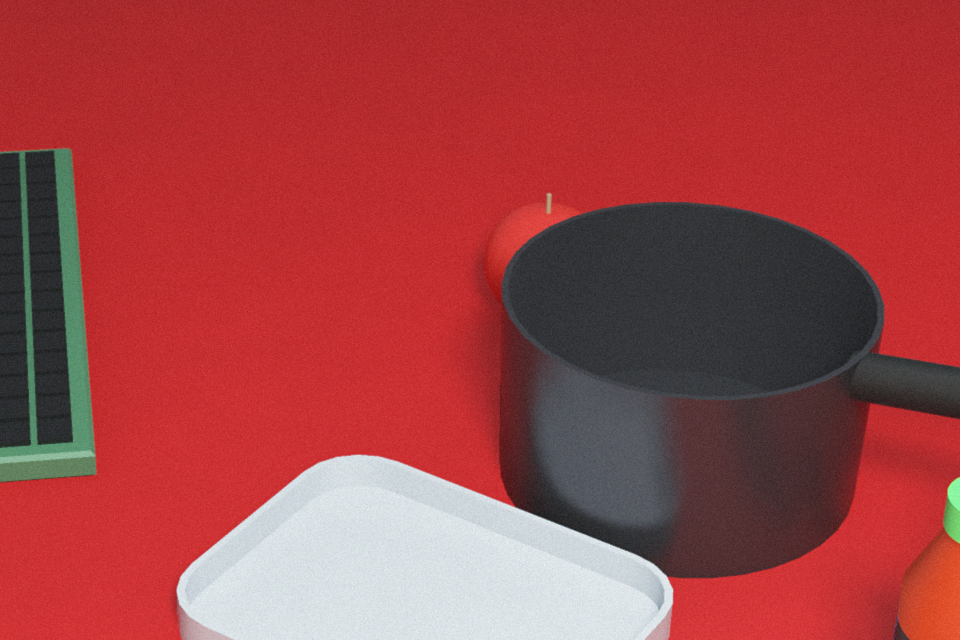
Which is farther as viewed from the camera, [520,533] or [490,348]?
[490,348]

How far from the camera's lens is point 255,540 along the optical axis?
41.52 inches

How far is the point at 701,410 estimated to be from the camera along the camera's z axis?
3.290 feet

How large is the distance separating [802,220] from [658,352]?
18.6cm

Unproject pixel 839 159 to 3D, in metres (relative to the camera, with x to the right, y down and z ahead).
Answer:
(0.207, -0.093, 1.391)

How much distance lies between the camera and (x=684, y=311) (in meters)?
1.17

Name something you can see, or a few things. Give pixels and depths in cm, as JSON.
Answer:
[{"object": "pot", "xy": [697, 337], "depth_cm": 117.7}]

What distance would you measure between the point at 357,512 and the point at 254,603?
0.257 ft

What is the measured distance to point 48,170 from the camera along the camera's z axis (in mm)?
1315

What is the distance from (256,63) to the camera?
1.48 metres

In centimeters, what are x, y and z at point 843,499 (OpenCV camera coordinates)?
(16.2, 8.0, 107.7)

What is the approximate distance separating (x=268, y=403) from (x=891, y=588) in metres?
0.31

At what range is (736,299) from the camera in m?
1.16

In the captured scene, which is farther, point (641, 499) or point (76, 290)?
point (76, 290)

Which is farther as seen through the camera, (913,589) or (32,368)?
(32,368)

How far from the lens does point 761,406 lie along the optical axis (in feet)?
3.30

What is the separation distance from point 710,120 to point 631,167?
80mm

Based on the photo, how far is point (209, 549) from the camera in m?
1.03
